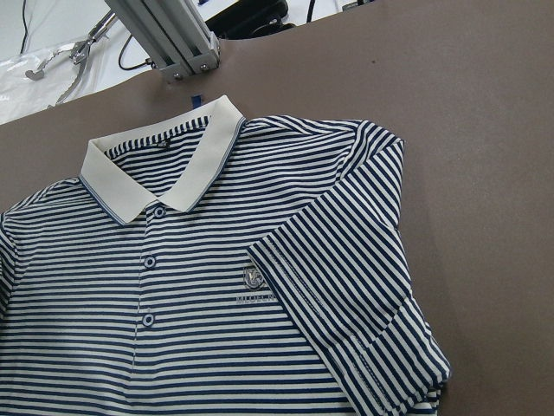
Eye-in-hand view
depth from camera for the spot at pixel (8, 248)
I need it in cm. No need to be exact. 42
Seen from the camera, which is farther off, the spot at pixel (89, 31) or the spot at pixel (433, 130)? spot at pixel (89, 31)
How much deeper does the spot at pixel (236, 181) sit in the image than the spot at pixel (376, 169)? I need it in cm. No need to be exact. 5
From this vantage point, how far off is the logo located at (254, 277)? I need it in cm. No need to be exact. 33
In terms of depth, which comes first from the camera: the spot at pixel (447, 52) or the spot at pixel (114, 58)? spot at pixel (447, 52)
How far is the spot at pixel (8, 248) from the logo located at (254, 277)? I need it in cm. No need to be exact. 28
